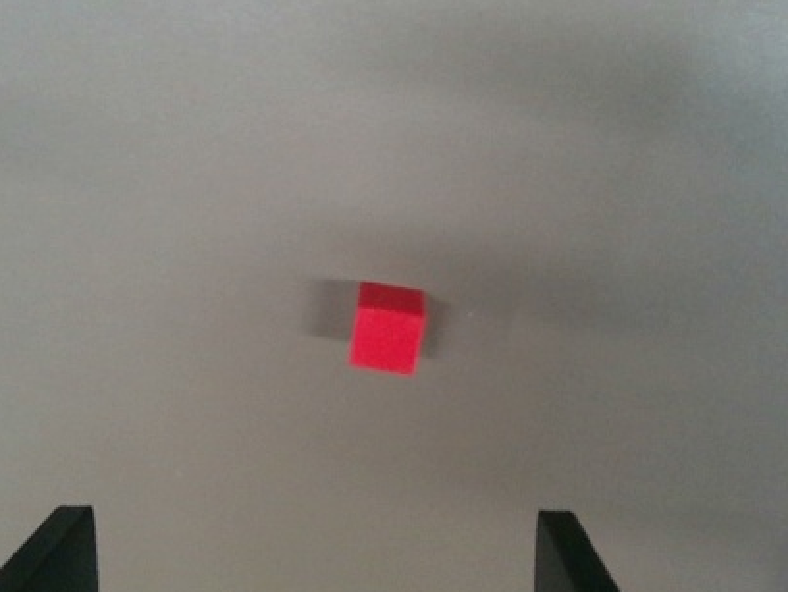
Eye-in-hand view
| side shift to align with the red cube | right by 2 cm |
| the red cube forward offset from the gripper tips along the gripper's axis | 21 cm |
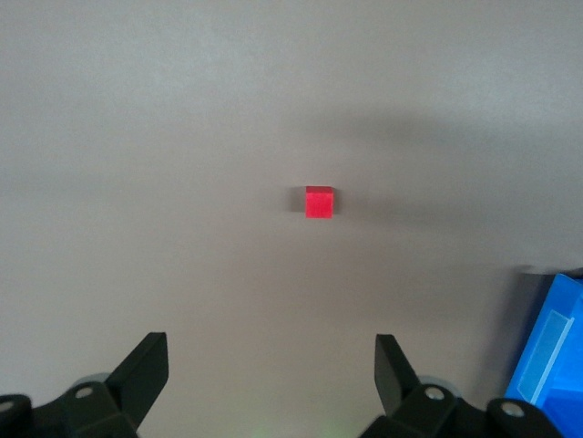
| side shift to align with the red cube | right by 4 cm |
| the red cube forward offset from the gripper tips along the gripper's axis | 29 cm |
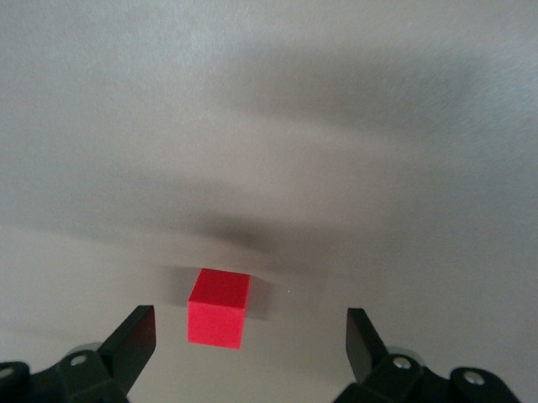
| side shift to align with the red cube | left by 2 cm |
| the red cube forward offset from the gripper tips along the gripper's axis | 3 cm |
